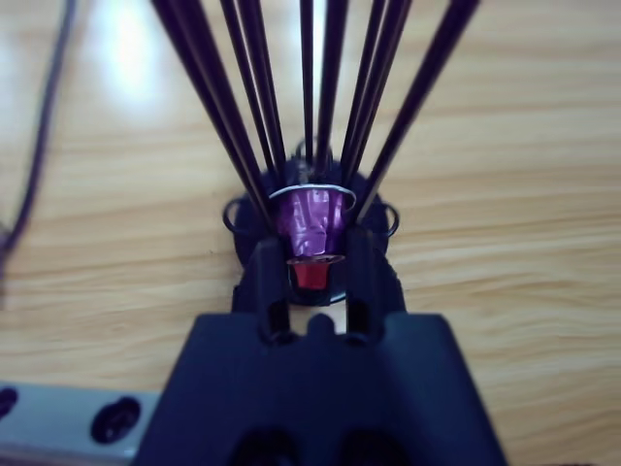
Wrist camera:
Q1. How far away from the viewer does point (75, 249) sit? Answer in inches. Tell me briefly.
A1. About 7.9 inches.

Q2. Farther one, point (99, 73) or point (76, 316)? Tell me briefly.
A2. point (99, 73)

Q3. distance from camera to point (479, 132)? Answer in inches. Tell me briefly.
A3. Depth: 9.2 inches.

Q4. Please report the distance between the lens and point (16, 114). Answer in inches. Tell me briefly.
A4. Approximately 8.6 inches.

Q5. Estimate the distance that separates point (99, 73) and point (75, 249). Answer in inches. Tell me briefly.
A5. Approximately 5.7 inches.

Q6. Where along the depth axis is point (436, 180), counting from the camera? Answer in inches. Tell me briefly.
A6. Maybe 8.8 inches.

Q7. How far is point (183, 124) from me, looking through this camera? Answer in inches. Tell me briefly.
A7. Roughly 8.8 inches.

